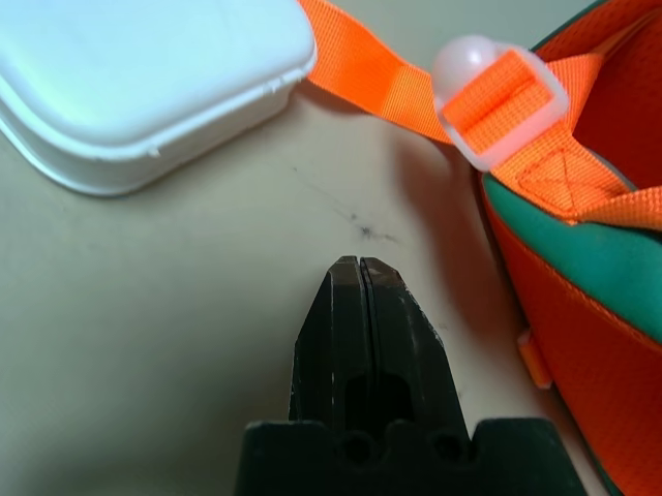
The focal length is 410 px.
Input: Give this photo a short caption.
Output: Gripper above a strap and white case
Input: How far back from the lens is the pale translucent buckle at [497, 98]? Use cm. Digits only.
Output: 11.8
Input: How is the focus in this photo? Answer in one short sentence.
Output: The image is somewhat soft, with no very crisp fine detail.
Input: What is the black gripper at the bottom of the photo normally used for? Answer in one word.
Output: Grasping
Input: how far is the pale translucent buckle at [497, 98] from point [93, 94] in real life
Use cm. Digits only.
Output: 10.5
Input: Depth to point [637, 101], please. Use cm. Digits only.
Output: 13.3
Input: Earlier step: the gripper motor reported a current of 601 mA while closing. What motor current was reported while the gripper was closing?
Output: 601 mA
